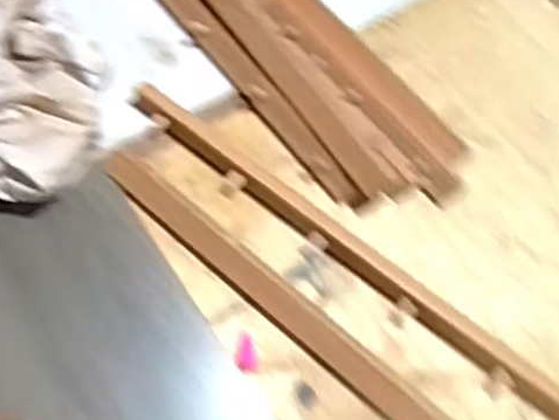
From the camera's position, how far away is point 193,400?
0.557m

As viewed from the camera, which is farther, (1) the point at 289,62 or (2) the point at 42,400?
(1) the point at 289,62

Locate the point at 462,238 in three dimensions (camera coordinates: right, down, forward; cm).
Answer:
(16.6, 2.9, 68.5)

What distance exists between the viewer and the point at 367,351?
60.3 centimetres

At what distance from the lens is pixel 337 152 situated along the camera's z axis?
67.0 centimetres

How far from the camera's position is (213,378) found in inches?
22.37

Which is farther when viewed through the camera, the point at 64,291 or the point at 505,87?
the point at 505,87

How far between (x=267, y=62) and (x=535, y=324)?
13.70 inches

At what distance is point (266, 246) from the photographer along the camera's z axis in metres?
0.632

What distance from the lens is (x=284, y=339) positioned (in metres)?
0.601

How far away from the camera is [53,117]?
0.584 m

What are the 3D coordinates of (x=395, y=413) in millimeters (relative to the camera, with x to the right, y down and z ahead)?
(95, 172, 588)

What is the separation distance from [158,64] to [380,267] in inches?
11.92

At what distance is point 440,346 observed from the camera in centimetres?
62.1

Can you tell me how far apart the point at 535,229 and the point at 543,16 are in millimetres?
267

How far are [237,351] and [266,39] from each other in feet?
1.056

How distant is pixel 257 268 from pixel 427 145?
0.719 ft

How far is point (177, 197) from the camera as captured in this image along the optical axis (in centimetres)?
64.5

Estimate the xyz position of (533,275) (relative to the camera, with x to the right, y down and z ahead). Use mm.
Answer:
(226, 62, 677)

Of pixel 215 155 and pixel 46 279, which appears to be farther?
pixel 215 155

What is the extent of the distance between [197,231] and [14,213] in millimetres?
171

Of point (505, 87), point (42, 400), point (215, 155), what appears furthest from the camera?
point (505, 87)

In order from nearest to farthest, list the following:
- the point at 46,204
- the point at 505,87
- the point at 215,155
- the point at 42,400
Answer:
1. the point at 42,400
2. the point at 46,204
3. the point at 215,155
4. the point at 505,87
